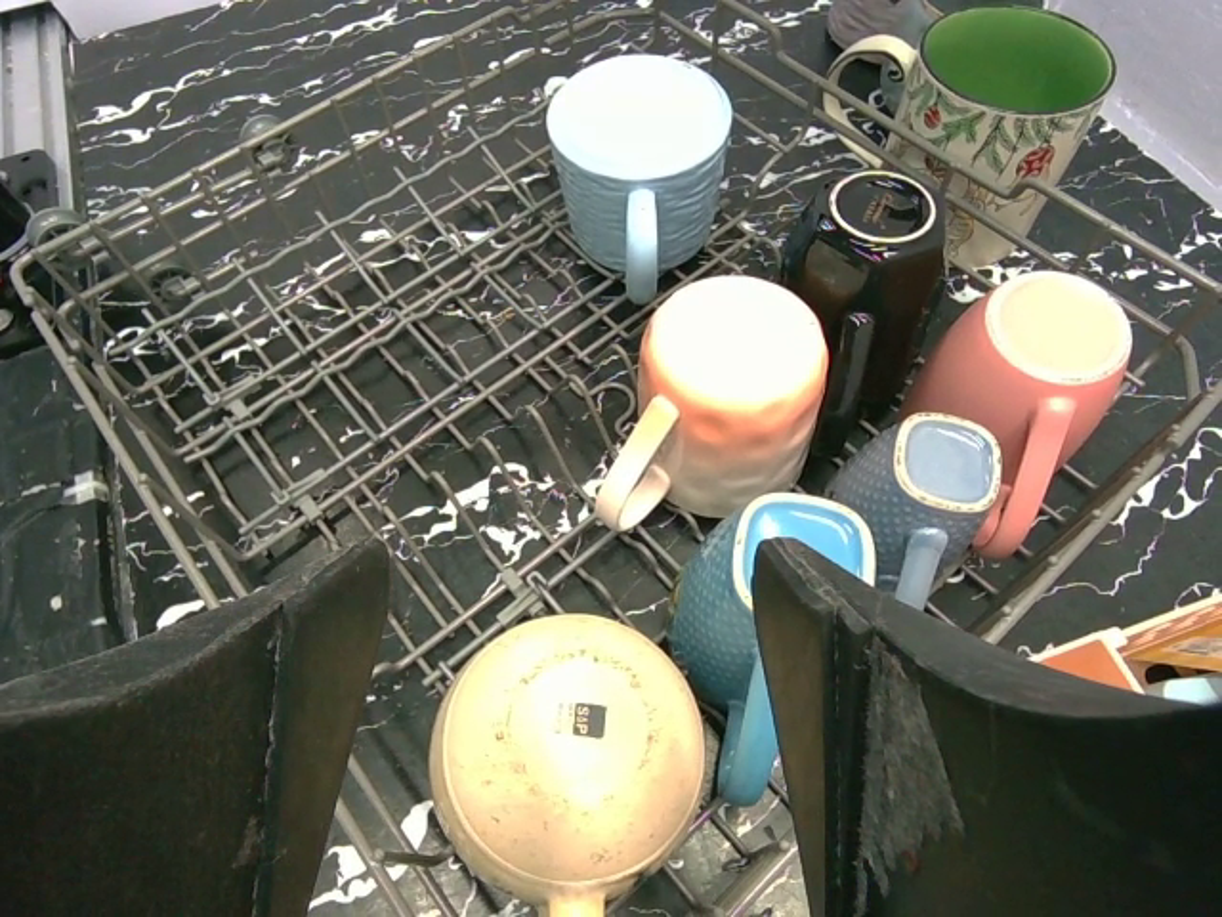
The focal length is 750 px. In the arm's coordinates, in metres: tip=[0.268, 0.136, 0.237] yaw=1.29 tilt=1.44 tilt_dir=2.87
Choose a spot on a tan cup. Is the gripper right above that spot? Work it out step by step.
Tan cup: at (566, 753)
Going straight down, the gripper lands at: (597, 703)
Gap right in the image ≈ -0.010 m
Gap up in the image ≈ -0.016 m
Image right, in the arm's axes = (cos(yaw), sin(yaw)) = (cos(1.29), sin(1.29)) = (0.277, 0.961)
Image up, in the arm's axes = (-sin(yaw), cos(yaw)) = (-0.961, 0.277)
Move = gap right × image right + gap up × image up = -0.010 × (0.277, 0.961) + (-0.016) × (-0.961, 0.277) = (0.013, -0.014) m
Goal = tip + move = (0.268, 0.136) + (0.013, -0.014) = (0.281, 0.122) m
Length of the move = √(0.013² + (-0.014)²) = 0.019 m
Lined up (within 0.02 m)? 0.019 < 0.02, so yes
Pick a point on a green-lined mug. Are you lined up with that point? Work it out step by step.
Green-lined mug: at (1007, 85)
Going straight down, the gripper lands at: (597, 703)
Gap right in the image ≈ 0.239 m
Gap up in the image ≈ 0.346 m
Image right, in the arm's axes = (cos(yaw), sin(yaw)) = (cos(1.29), sin(1.29)) = (0.277, 0.961)
Image up, in the arm's axes = (-sin(yaw), cos(yaw)) = (-0.961, 0.277)
Move = gap right × image right + gap up × image up = 0.239 × (0.277, 0.961) + 0.346 × (-0.961, 0.277) = (-0.266, 0.326) m
Goal = tip + move = (0.268, 0.136) + (-0.266, 0.326) = (0.002, 0.462) m
Length of the move = √((-0.266)² + 0.326²) = 0.421 m
Lined up (within 0.02 m)? 0.421 ≥ 0.02, so no
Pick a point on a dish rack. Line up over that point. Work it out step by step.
Dish rack: at (350, 333)
Going straight down, the gripper lands at: (597, 703)
Gap right in the image ≈ -0.158 m
Gap up in the image ≈ 0.255 m
Image right, in the arm's axes = (cos(yaw), sin(yaw)) = (cos(1.29), sin(1.29)) = (0.277, 0.961)
Image up, in the arm's axes = (-sin(yaw), cos(yaw)) = (-0.961, 0.277)
Move = gap right × image right + gap up × image up = -0.158 × (0.277, 0.961) + 0.255 × (-0.961, 0.277) = (-0.289, -0.081) m
Goal = tip + move = (0.268, 0.136) + (-0.289, -0.081) = (-0.021, 0.055) m
Length of the move = √((-0.289)² + (-0.081)²) = 0.300 m
Lined up to begin with (within 0.02 m)? 0.300 ≥ 0.02, so no
